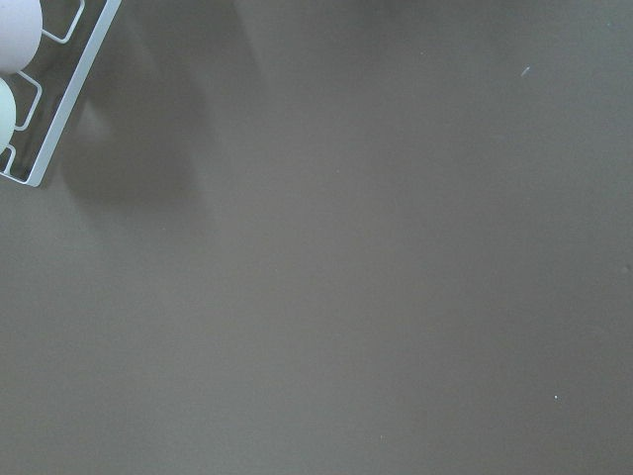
Input: I need to know: is the point at (39, 141) over 30 cm from the camera?
Output: yes
Input: Estimate the camera's range to the point at (51, 187). A rough figure will do. Tell me briefly.
Output: Depth: 42 cm.
Input: Need depth of the point at (511, 152) from the camera. A rough figure will do. Tell me briefly.
Output: About 36 cm from the camera.
Input: How far into the scene is the point at (371, 179), counting from the camera? A rough figure will do. Answer in a sentence.
Output: The depth is 38 cm.
Input: Report the depth value at the point at (376, 399). A rough figure will do. Tell me briefly.
Output: 36 cm, roughly.
Input: Is the point at (133, 223) in excess of 60 cm from the lens?
Output: no
